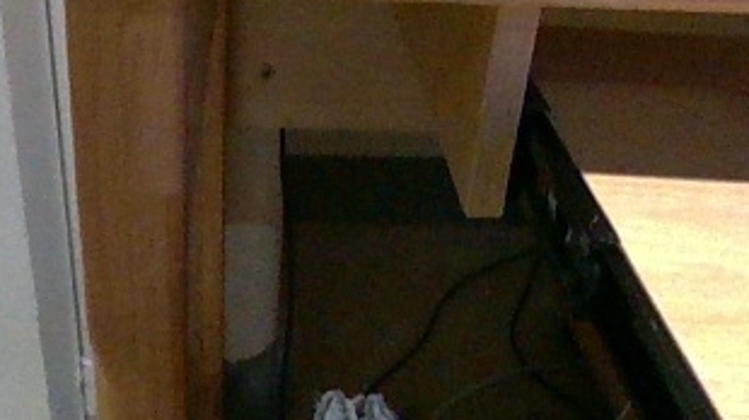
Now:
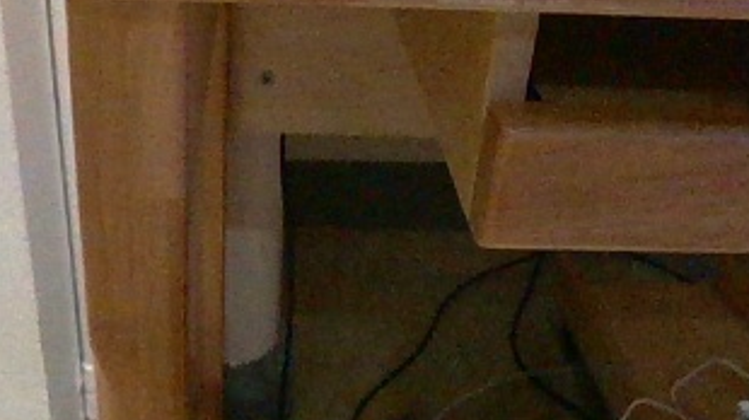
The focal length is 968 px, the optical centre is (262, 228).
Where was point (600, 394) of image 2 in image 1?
[599, 390]
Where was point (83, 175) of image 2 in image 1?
[81, 169]
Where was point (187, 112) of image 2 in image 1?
[185, 106]
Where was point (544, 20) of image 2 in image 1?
[545, 14]
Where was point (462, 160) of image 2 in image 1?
[461, 156]
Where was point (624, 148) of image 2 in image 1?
[625, 143]
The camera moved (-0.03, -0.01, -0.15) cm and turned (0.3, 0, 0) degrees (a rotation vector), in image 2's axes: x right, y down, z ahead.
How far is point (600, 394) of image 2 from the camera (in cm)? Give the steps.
Match in image 1: (599, 390)
Lens distortion: small
With the camera's turn undone = (599, 390) rotated by (-0.3, 0, 0) degrees = (599, 395)
Shift in x = 599 - 600 = -1 px, too small to triangulate
Depth ≈ 121.8 cm
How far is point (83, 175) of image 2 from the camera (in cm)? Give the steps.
Match in image 1: (81, 169)
Lens distortion: small
With the camera's turn undone = (81, 169) rotated by (-0.3, 0, 0) degrees = (81, 174)
Shift in x = 81 - 83 = -2 px, too small to triangulate
Depth ≈ 33.3 cm
